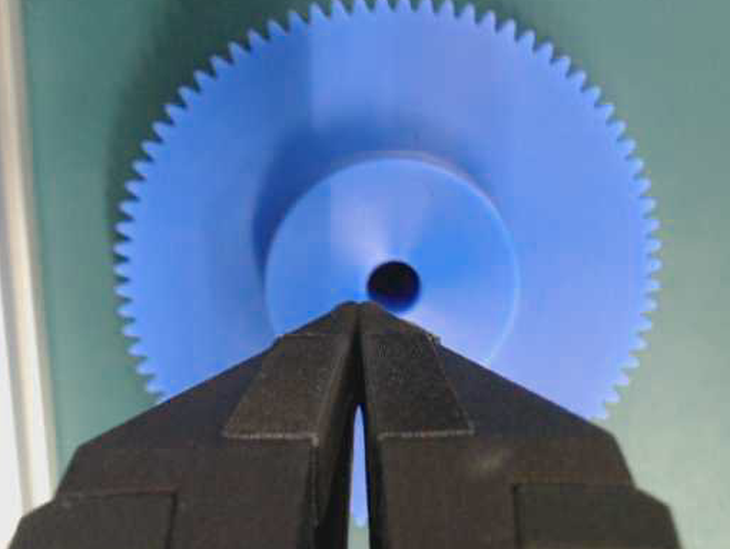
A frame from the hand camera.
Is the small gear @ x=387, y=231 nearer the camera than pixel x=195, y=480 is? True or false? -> false
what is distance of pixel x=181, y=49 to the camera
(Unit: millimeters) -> 211 mm
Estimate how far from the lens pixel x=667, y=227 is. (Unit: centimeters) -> 22.2 cm
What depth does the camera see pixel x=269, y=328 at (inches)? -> 8.2 in
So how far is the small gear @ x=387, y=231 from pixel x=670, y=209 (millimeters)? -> 74 mm
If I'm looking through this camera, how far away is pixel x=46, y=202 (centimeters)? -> 21.7 cm
